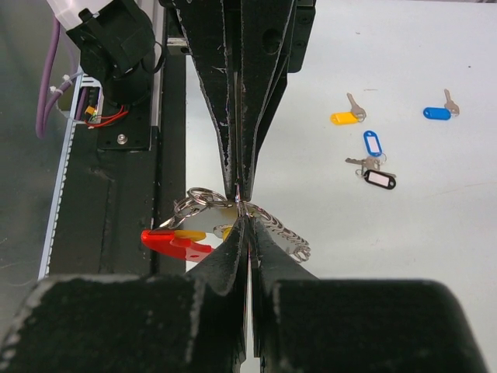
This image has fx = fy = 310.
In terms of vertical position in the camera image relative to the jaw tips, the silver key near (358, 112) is further up.
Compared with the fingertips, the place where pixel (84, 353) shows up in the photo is lower.
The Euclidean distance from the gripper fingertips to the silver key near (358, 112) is 414 millimetres.
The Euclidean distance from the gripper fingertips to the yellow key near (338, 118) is 389 millimetres.
